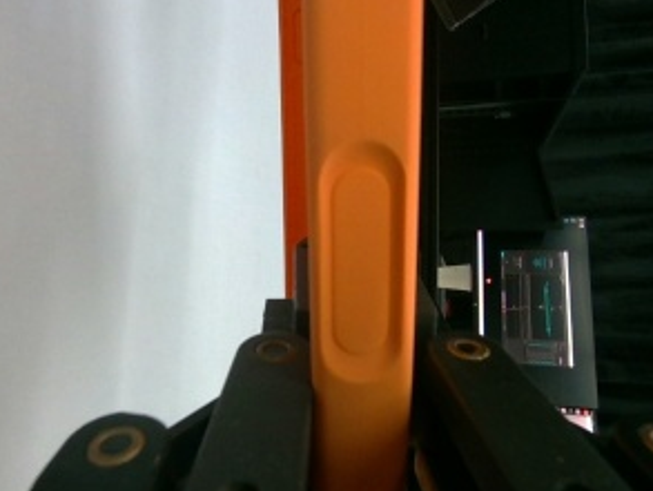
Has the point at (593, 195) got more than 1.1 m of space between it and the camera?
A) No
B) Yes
B
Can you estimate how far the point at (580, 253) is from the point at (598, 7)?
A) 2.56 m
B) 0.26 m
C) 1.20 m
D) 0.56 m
C
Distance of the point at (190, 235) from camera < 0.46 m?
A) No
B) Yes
B
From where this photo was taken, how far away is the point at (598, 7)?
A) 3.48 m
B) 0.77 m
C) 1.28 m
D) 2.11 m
D
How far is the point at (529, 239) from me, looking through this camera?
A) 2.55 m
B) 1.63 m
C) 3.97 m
B
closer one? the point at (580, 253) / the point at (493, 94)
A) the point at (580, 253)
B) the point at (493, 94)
A
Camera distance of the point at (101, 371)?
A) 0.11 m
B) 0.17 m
B
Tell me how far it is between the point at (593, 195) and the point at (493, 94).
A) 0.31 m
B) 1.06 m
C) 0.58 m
C
